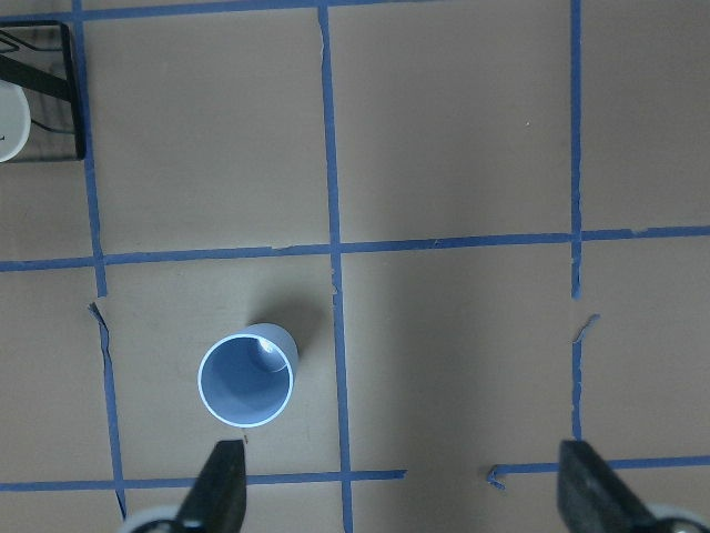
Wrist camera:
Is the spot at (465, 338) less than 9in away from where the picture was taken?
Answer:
nope
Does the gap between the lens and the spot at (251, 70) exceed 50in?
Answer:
nope
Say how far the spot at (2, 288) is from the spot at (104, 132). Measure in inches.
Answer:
7.5in
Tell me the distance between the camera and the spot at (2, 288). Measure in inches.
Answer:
20.5in
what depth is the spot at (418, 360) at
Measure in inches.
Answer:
20.6in
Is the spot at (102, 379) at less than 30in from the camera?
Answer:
yep
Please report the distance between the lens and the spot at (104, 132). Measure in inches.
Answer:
19.9in
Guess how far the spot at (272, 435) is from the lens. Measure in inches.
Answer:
21.0in
